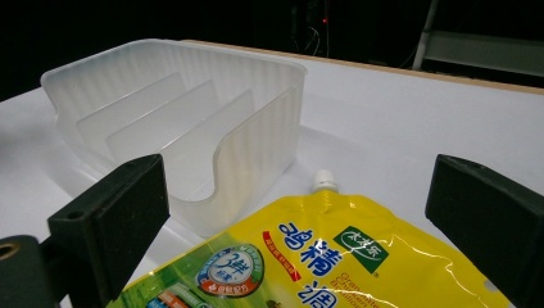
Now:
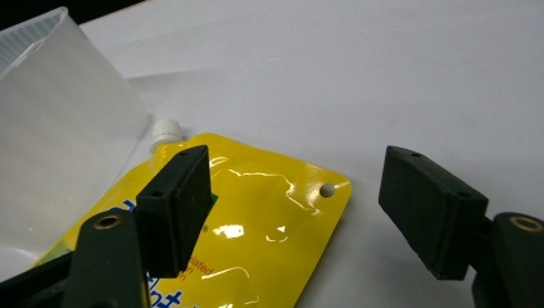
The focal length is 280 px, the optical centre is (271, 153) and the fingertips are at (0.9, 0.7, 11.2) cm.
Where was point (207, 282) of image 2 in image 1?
out of view
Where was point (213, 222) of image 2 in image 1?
[384, 273]
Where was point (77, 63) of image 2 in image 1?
[294, 106]
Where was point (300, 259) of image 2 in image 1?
out of view
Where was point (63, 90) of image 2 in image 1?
[281, 121]
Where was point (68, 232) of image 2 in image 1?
[236, 229]
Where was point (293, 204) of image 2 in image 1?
[459, 287]
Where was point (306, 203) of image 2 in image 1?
[471, 289]
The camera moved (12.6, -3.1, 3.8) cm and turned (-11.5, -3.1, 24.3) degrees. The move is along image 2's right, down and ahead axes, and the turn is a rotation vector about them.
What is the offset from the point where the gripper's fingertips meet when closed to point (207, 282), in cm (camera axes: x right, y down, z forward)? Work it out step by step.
In image 1: out of view, so can't triangulate
Depth ≈ 12.4 cm
Right of the camera = (x − centre x) × depth / focal length = (207 − 271) × 12.4 / 280 = -2.8 cm
Down from the camera = (y − centre y) × depth / focal length = (282 − 153) × 12.4 / 280 = 5.7 cm
Offset = (right, down, depth) − fingertips = (-2.8, 5.7, 12.4) − (0.9, 0.7, 11.2) = (-3.7, 5.0, 1.2) cm
Between the fingers? no
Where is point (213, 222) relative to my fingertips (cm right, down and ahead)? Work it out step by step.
In image 1: (384, 273)
Lens distortion: small
Corrected for the turn = (384, 273) rotated by (11.5, 3.1, -24.3) degrees = (424, 157)
Shift in x = 424 − 213 = 211 px
Pixels from centre = 424 − 271 = 153 px
Depth = (focal length × move right − pixels from centre × move ahead) / shift = (280 × 12.6 − 153 × 3.8) / 211 = (3528 − 581.4) / 211 = 2946.6 / 211 = 14.0 cm
Right of the camera = (x − centre x) × depth / focal length = (213 − 271) × 14.0 / 280 = -2.9 cm
Down from the camera = (y − centre y) × depth / focal length = (222 − 153) × 14.0 / 280 = 3.5 cm
Offset = (right, down, depth) − fingertips = (-2.9, 3.5, 14.0) − (0.9, 0.7, 11.2) = (-3.8, 2.8, 2.8) cm
Between the fingers? no
